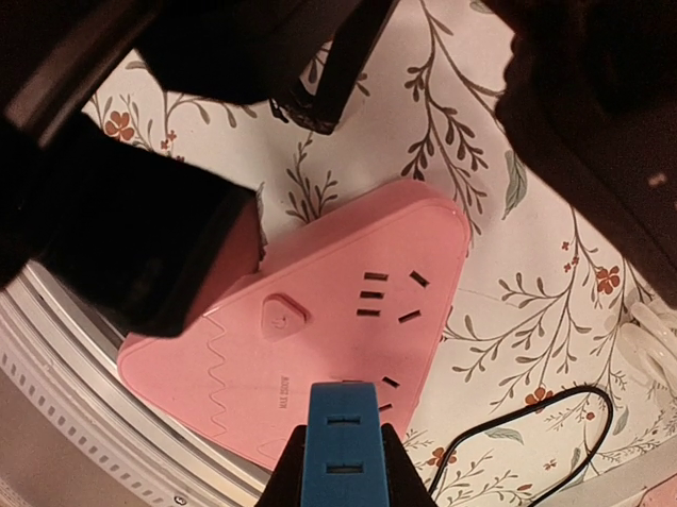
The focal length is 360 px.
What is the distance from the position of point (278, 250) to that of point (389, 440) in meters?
0.07

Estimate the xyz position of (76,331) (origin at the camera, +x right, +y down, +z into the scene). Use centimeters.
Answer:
(-15.4, 4.6, 17.2)

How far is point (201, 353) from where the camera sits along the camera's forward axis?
11.3 cm

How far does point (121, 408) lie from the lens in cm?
18.9

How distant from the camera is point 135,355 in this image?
0.11 meters

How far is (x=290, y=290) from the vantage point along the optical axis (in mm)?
110

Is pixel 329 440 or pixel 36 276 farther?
pixel 36 276

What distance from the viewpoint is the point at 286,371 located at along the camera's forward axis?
0.12 metres

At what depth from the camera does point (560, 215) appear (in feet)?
0.43

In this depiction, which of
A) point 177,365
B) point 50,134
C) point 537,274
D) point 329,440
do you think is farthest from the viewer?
point 537,274

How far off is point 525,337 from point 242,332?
125 millimetres

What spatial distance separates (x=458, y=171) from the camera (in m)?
0.13

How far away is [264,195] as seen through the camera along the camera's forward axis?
13.9cm

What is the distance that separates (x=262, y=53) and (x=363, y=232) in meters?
0.08

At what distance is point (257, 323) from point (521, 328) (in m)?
0.12

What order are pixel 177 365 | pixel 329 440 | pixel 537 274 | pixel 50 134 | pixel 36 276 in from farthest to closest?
pixel 36 276, pixel 537 274, pixel 177 365, pixel 329 440, pixel 50 134

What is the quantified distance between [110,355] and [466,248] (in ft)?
0.64

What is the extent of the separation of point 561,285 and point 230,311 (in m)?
0.14

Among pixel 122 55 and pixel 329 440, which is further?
pixel 329 440

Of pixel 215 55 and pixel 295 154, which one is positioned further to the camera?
pixel 295 154

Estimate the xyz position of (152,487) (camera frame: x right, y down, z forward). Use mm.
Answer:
(-143, 181, 215)

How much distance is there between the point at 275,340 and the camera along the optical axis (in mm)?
114

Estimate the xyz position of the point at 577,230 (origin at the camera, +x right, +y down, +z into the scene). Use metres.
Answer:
(0.103, -0.010, 0.134)
